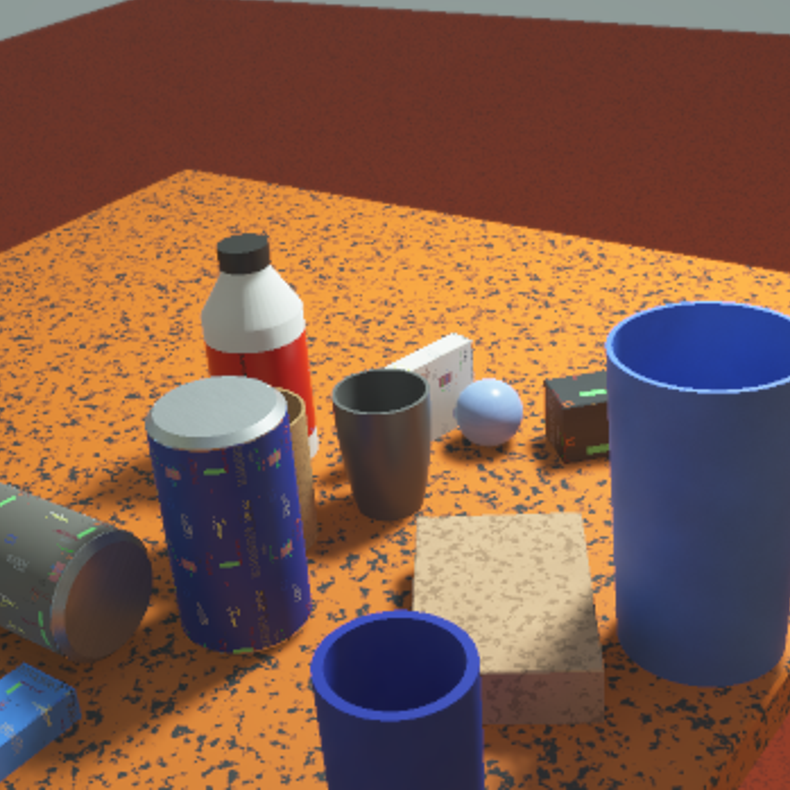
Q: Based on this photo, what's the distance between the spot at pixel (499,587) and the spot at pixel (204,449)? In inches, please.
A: 6.1
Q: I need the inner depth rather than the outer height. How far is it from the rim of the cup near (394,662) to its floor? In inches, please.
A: 3.2
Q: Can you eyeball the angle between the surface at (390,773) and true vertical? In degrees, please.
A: 1
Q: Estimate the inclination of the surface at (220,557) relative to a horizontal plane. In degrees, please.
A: 90
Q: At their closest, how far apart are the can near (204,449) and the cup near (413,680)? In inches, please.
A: 4.0
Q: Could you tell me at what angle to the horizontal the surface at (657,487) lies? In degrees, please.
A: 88
